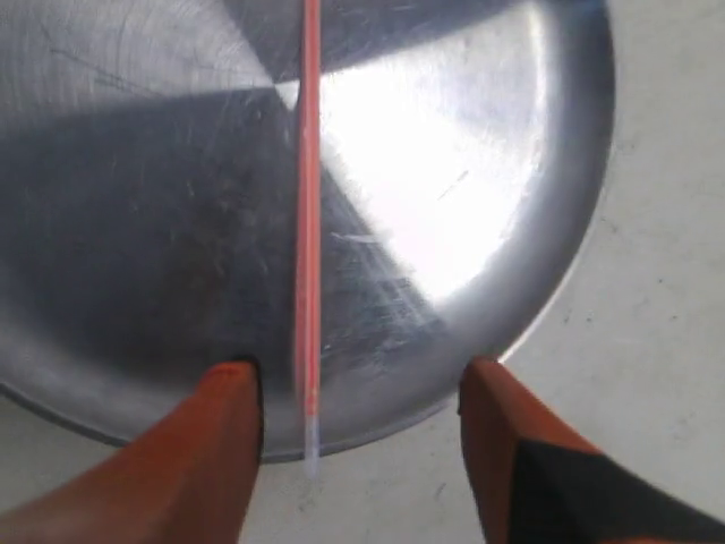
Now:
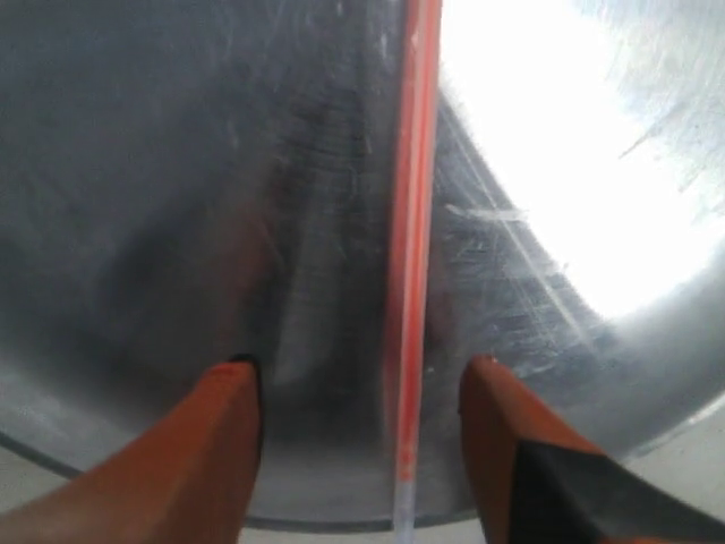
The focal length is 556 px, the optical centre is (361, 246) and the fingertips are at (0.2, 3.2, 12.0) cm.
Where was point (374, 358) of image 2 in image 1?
[288, 338]
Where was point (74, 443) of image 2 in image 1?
[73, 401]
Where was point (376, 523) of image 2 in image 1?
[294, 454]
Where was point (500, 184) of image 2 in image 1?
[364, 219]
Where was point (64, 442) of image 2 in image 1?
[63, 401]
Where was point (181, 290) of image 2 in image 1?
[152, 292]
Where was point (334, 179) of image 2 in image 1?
[257, 217]
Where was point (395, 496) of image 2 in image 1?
[305, 428]
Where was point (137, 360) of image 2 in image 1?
[120, 343]
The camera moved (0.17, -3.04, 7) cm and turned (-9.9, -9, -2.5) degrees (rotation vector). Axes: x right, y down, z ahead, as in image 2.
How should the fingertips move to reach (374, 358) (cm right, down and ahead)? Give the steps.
Match in image 1: (288, 338)
Lens distortion: small
Corrected for the turn = (288, 338) rotated by (9.9, 9, 2.5) degrees = (375, 239)
Disparity in y = 239 - 358 = -119 px
Pixels from centre = 239 - 246 = -7 px
Depth = (focal length * move down - pixels from centre * move ahead) / disparity = (556 * (-3.04) - (-7) * 7) / (-119) = (-1690.24 - (-49)) / (-119) = -1641.24 / (-119) = 13.8 cm
Right of the camera = (x - centre x) * depth / focal length = (374 - 361) * 13.8 / 556 = 0.3 cm
Down from the camera = (y - centre y) * depth / focal length = (358 - 246) * 13.8 / 556 = 2.8 cm
Offset = (right, down, depth) - fingertips = (0.3, 2.8, 13.8) - (0.2, 3.2, 12.0) = (0.1, -0.4, 1.8) cm
Is that point where the fingertips would close? no
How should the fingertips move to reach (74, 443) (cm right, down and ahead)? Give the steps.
Match in image 1: (73, 401)
Lens distortion: small
Corrected for the turn = (73, 401) rotated by (9.9, 9, 2.5) degrees = (179, 285)
Disparity in y = 285 - 443 = -158 px
Pixels from centre = 285 - 246 = 39 px
Depth = (focal length * move down - pixels from centre * move ahead) / disparity = (556 * (-3.04) - 39 * 7) / (-158) = (-1690.24 - 273) / (-158) = -1963.24 / (-158) = 12.4 cm
Right of the camera = (x - centre x) * depth / focal length = (74 - 361) * 12.4 / 556 = -6.4 cm
Down from the camera = (y - centre y) * depth / focal length = (443 - 246) * 12.4 / 556 = 4.4 cm
Offset = (right, down, depth) - fingertips = (-6.4, 4.4, 12.4) - (0.2, 3.2, 12.0) = (-6.6, 1.2, 0.4) cm
Is that point where the fingertips would close? no
